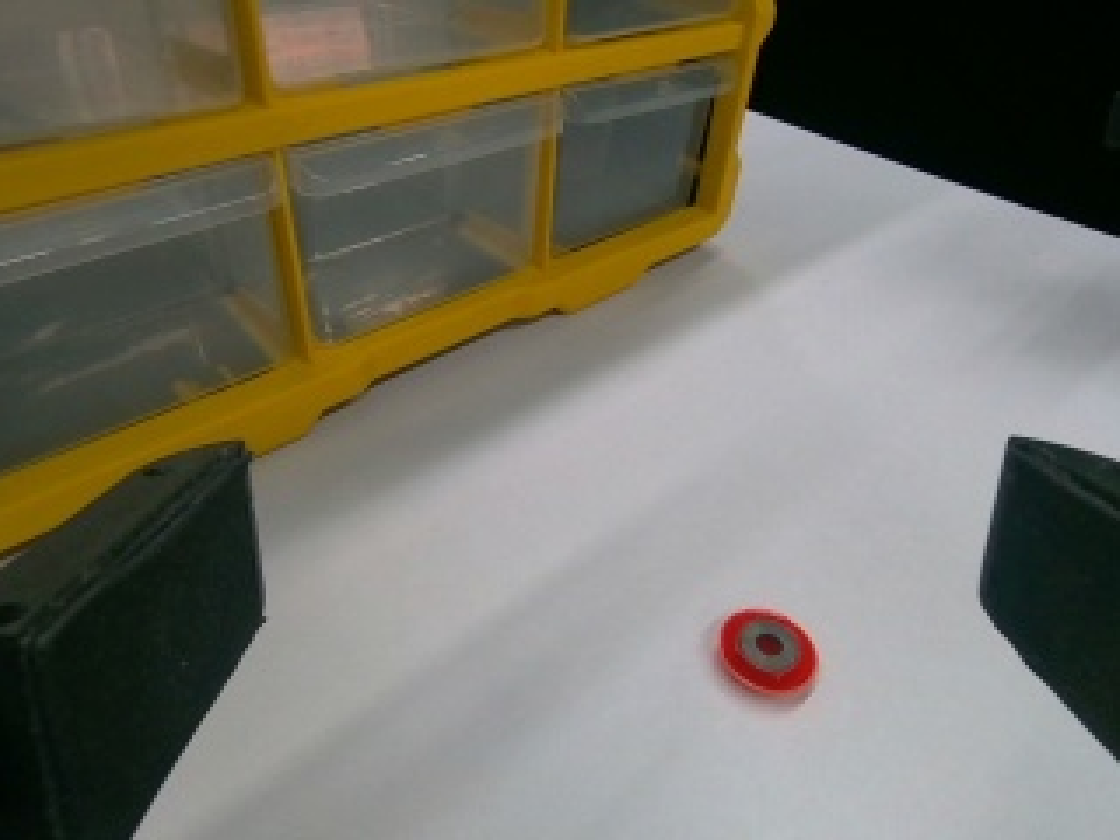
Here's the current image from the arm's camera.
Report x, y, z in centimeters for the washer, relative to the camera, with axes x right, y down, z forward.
[6.8, 6.9, 22.6]

